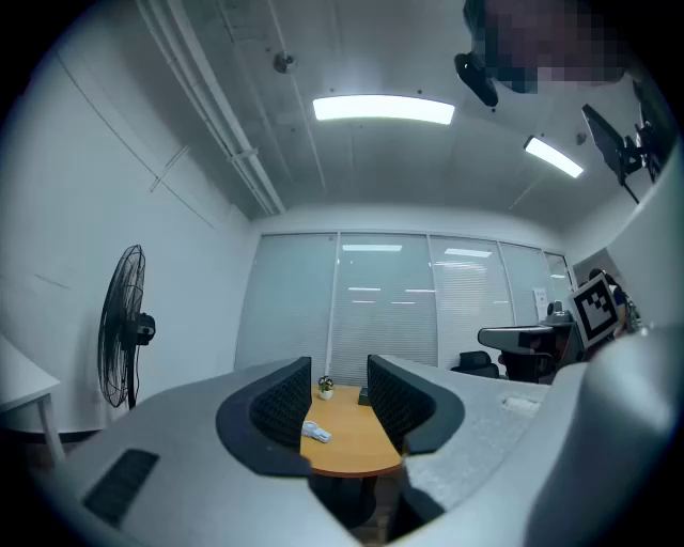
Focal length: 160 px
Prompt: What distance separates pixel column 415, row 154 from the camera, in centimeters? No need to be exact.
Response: about 196 cm

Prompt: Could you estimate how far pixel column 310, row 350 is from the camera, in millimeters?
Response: about 1539 mm

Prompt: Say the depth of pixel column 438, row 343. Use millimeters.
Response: about 1418 mm

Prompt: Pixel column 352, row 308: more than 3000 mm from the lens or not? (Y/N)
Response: N

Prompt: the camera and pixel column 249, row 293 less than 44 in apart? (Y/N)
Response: N

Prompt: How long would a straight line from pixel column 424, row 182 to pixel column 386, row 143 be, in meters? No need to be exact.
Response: about 0.83 m

